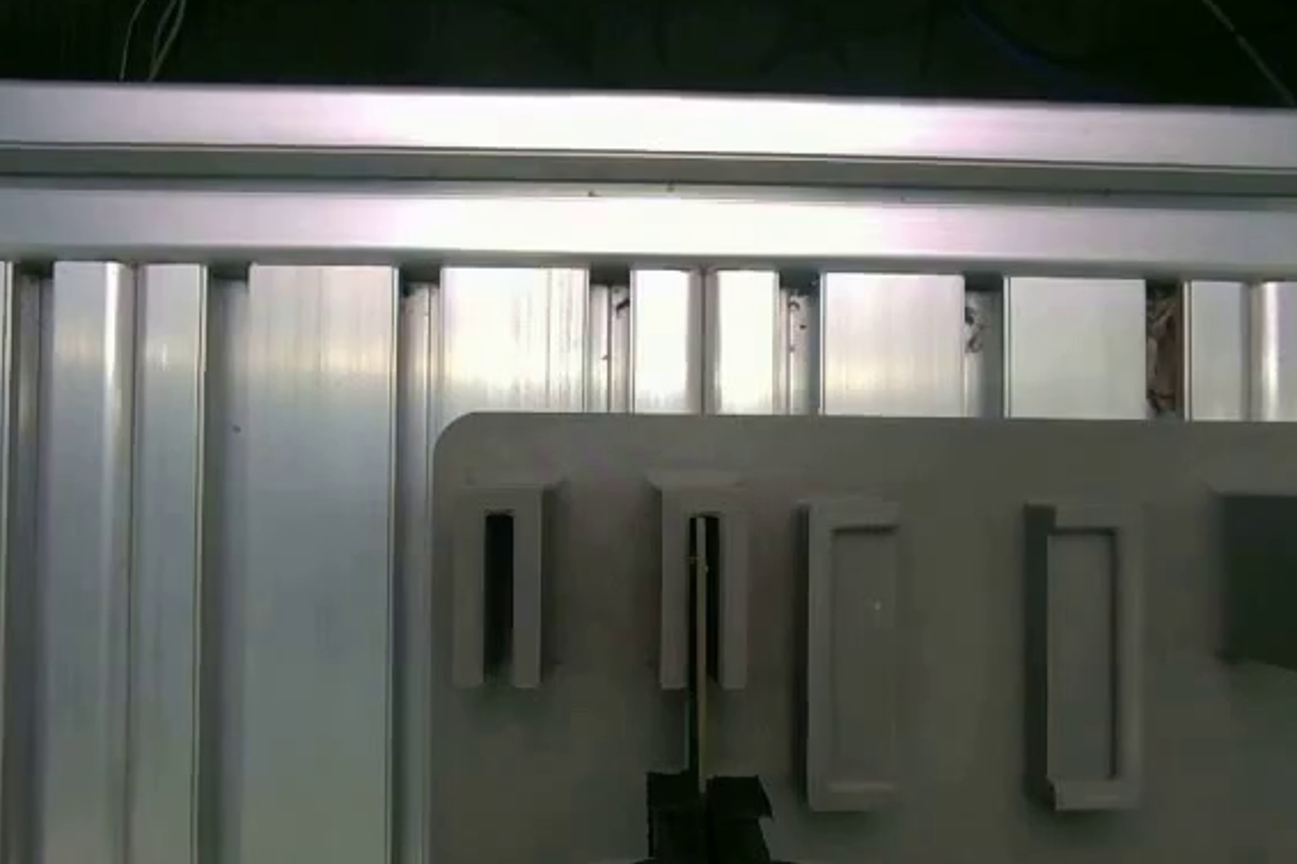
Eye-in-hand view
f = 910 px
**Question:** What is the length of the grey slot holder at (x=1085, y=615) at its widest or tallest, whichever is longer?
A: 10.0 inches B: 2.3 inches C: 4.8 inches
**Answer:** B

